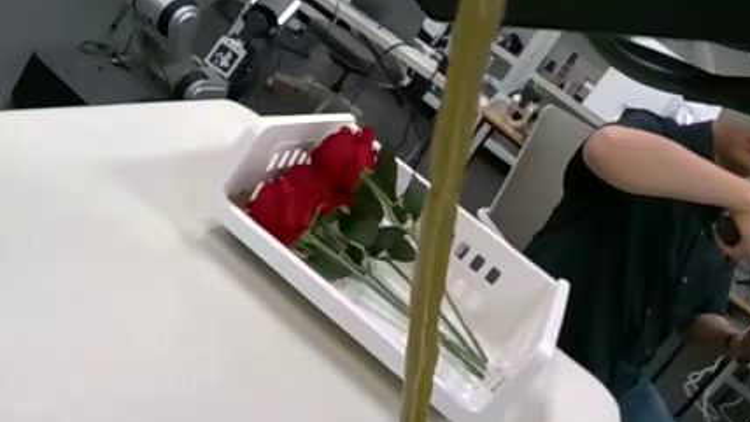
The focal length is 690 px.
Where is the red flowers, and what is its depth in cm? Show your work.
Pixel: (318, 189)
Edge pixels: (304, 163), (336, 209)
Size in the image = sqrt((336 - 304)**2 + (209 - 163)**2) = 56 px
Real size ~ 6.6 cm
Distance from the camera = focal length * real size / size in the image = 690 * 6.6 / 56 = 81.3 cm
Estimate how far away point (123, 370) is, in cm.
46.8
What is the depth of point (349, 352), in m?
0.654
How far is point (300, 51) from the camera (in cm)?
463.6
